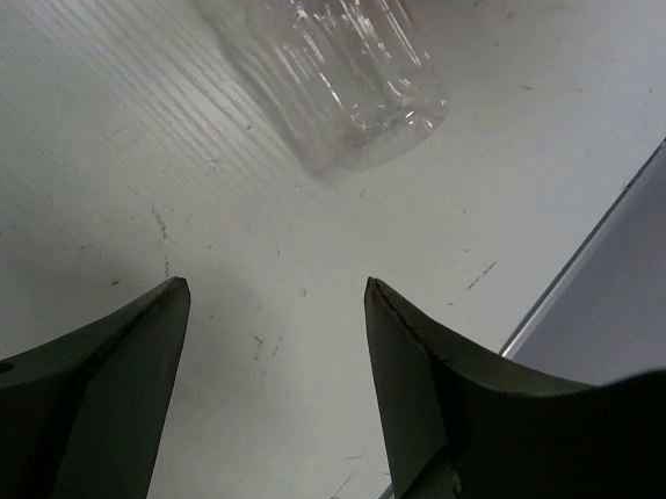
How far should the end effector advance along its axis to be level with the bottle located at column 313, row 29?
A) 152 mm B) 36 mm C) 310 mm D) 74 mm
A
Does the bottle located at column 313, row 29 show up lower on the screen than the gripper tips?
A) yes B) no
B
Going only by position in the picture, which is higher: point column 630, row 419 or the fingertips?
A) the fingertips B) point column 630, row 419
A
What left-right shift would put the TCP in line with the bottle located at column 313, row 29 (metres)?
0.015 m to the right.
